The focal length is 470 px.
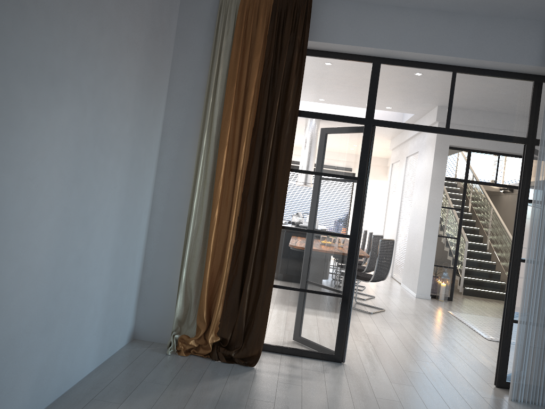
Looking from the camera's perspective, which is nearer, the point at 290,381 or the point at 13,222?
the point at 13,222

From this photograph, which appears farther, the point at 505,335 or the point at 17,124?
the point at 505,335

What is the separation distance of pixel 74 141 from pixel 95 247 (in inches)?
30.6

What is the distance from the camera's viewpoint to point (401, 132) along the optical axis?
36.9ft

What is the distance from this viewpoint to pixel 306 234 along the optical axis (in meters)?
4.17

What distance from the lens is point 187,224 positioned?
3950 millimetres

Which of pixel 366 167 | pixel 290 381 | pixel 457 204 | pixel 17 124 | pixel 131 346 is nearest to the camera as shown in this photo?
pixel 17 124

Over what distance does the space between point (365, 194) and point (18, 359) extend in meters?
2.86

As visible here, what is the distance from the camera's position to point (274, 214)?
3.80 meters

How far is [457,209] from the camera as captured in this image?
27.4ft

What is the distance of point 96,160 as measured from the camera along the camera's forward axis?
287 cm

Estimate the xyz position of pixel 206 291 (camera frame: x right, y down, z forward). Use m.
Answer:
(-0.53, 0.81, 3.82)

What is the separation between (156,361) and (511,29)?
12.7ft

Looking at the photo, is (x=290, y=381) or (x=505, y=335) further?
(x=505, y=335)

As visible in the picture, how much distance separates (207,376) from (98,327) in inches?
33.4

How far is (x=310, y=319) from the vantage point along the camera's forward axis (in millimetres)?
4144

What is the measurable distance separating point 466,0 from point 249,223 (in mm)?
2453

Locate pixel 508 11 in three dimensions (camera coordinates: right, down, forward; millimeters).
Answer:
(1896, -1446, 3789)

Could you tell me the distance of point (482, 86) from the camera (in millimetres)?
4108

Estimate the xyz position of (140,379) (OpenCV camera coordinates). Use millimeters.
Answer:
(-897, 1269, 3199)

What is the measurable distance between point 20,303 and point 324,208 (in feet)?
8.39

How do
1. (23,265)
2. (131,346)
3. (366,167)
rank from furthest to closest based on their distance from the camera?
(366,167)
(131,346)
(23,265)

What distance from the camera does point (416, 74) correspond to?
13.6ft
